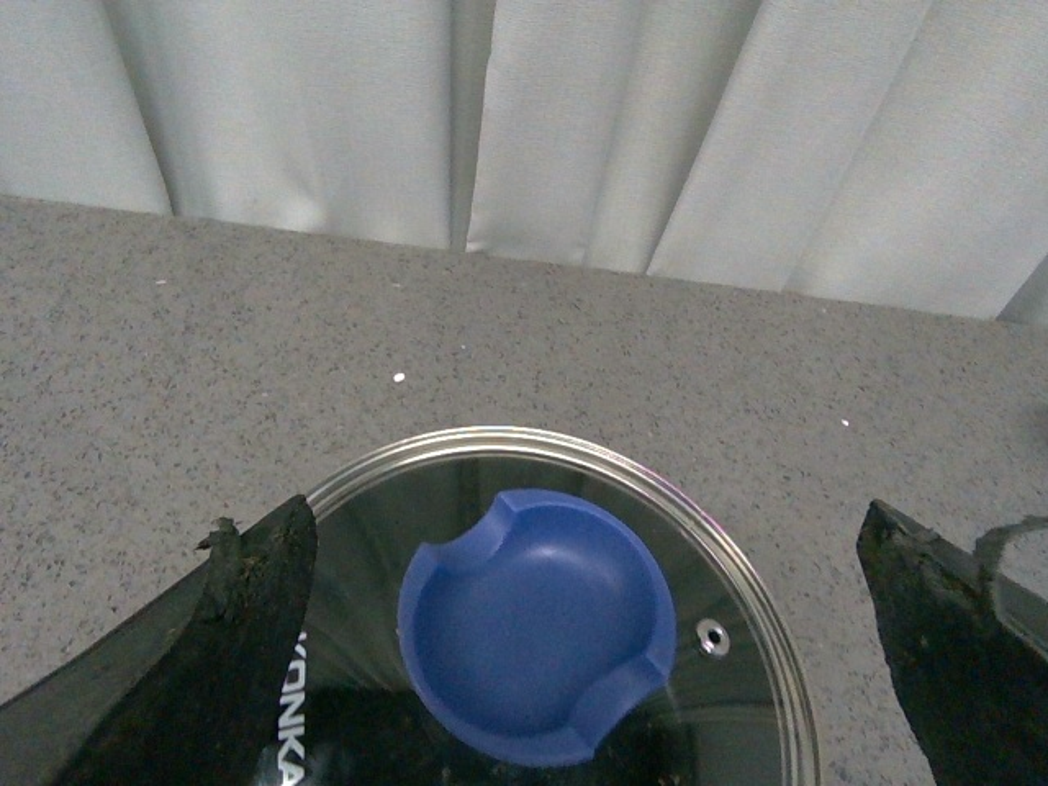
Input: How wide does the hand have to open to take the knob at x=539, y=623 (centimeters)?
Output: Best guess: 5.7 centimeters.
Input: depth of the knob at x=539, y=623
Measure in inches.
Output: The knob at x=539, y=623 sits about 5.5 inches away.
